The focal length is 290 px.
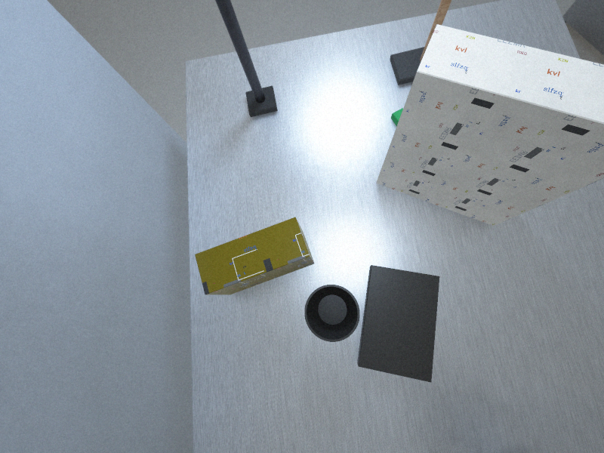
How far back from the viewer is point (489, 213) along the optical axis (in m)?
0.447

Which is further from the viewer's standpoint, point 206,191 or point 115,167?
point 115,167

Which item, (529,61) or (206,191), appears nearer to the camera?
(529,61)

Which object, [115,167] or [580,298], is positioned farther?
[115,167]

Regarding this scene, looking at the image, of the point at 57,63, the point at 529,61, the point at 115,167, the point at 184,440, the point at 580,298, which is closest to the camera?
the point at 529,61

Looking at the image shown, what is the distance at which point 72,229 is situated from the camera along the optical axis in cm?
48.2

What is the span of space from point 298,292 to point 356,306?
127 mm

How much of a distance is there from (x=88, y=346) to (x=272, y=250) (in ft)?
1.198

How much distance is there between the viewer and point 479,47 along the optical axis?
0.259 metres

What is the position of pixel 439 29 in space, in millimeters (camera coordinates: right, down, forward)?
(127, -184, 268)

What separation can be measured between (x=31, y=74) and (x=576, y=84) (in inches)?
27.31

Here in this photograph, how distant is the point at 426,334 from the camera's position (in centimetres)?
43.4

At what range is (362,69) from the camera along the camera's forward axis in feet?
1.902

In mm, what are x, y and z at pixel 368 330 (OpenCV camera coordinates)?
(103, 160, 445)

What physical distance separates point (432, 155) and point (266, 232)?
0.806 feet

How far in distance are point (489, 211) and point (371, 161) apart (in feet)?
0.676

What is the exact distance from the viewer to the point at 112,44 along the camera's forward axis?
1.783 metres

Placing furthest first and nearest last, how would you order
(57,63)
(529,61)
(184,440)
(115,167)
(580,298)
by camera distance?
(184,440), (115,167), (57,63), (580,298), (529,61)

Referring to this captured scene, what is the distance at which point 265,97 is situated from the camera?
0.572 m

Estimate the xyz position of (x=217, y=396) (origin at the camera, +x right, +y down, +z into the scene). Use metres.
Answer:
(-0.137, 0.277, 0.469)

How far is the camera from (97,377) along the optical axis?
19.38 inches

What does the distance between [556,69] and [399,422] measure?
473 mm

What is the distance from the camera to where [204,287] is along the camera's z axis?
410mm
